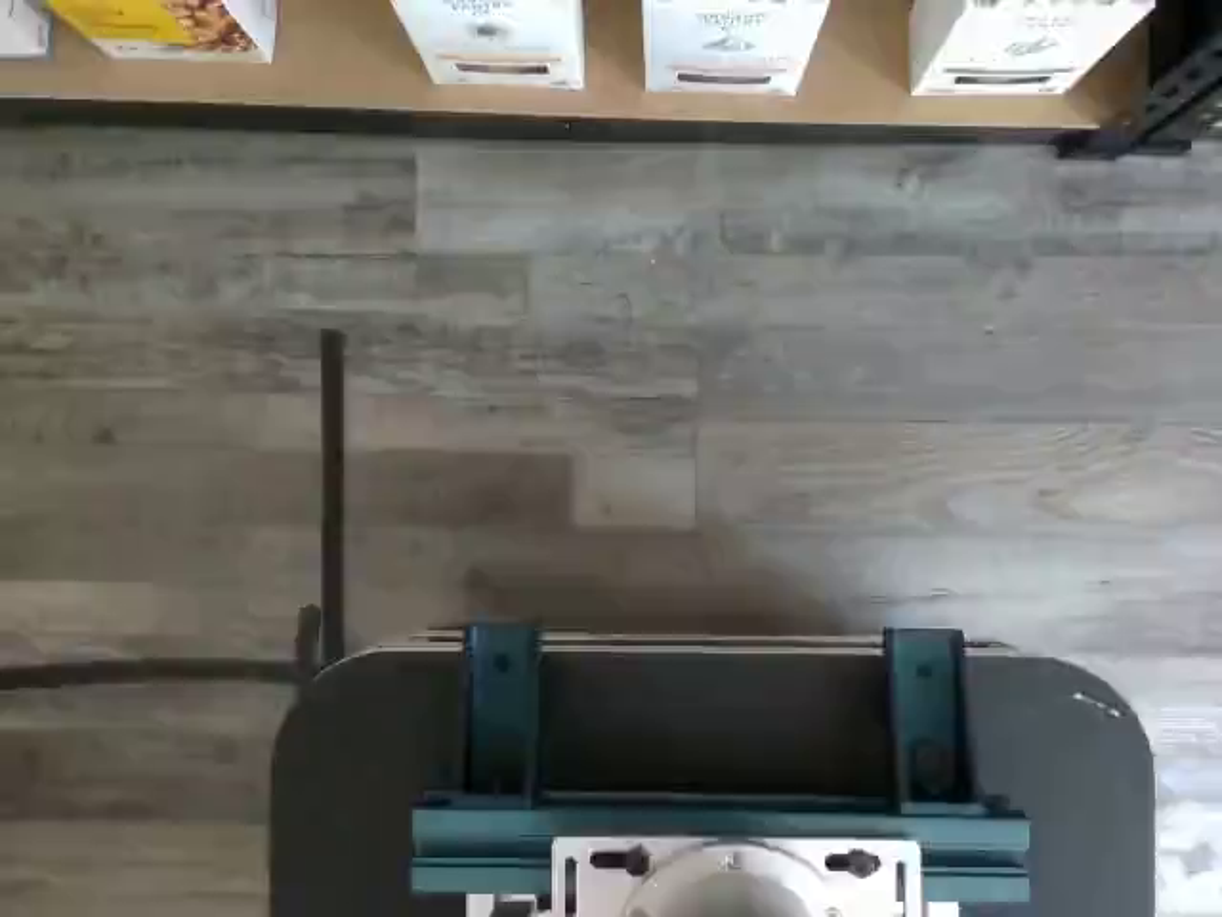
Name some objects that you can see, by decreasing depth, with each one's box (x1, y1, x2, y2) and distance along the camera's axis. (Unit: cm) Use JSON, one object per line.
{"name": "wooden shelf", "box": [0, 0, 1146, 128], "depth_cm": 92.8}
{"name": "white box", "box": [643, 0, 829, 96], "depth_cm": 81.3}
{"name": "white box", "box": [909, 0, 1155, 96], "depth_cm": 80.5}

